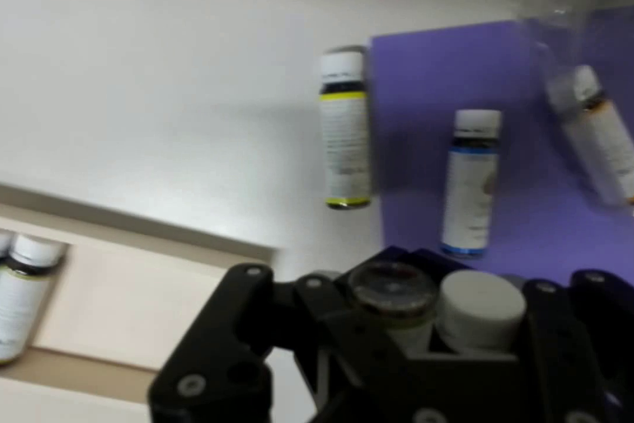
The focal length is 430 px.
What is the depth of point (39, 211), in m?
0.242
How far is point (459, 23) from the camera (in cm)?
22.8
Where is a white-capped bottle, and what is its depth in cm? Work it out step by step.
Position in the image: (472, 156)
Endpoints: (447, 180), (494, 185)
Apparent size = sqrt((494 - 447)**2 + (185 - 180)**2) = 47 px
Physical size ~ 2.4 cm
Distance = focal length * physical size / apparent size = 430 * 2.4 / 47 = 22.0 cm
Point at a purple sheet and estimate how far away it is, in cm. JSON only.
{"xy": [449, 69], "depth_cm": 23.3}
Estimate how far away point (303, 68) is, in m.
0.231
